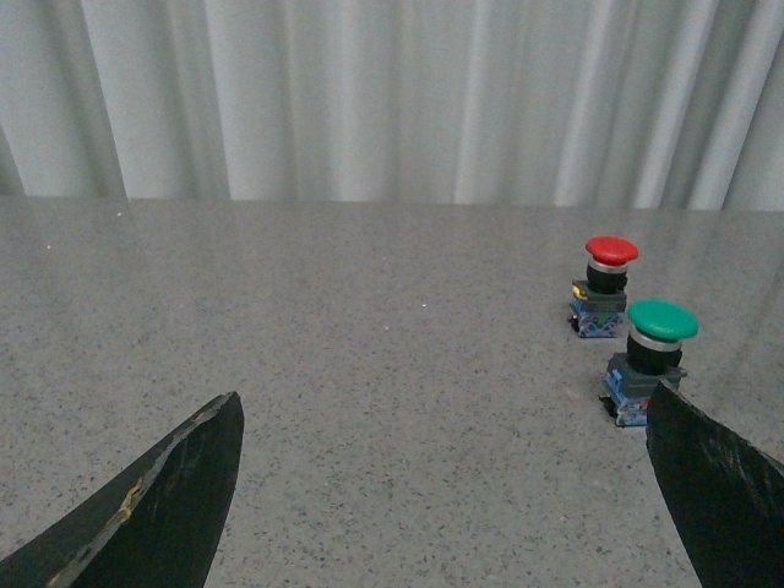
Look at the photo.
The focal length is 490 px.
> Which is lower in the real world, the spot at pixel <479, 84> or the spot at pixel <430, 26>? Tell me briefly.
The one that's lower is the spot at pixel <479, 84>.
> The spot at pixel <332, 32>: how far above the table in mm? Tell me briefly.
Relative to the table, the height of the spot at pixel <332, 32> is 218 mm.
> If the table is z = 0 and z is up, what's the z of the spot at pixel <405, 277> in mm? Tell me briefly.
Relative to the table, the height of the spot at pixel <405, 277> is 0 mm.
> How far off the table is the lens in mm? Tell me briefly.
The lens's height over the table is 218 mm.
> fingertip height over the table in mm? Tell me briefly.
To bring its tips level with the table, the hand must descend 153 mm.
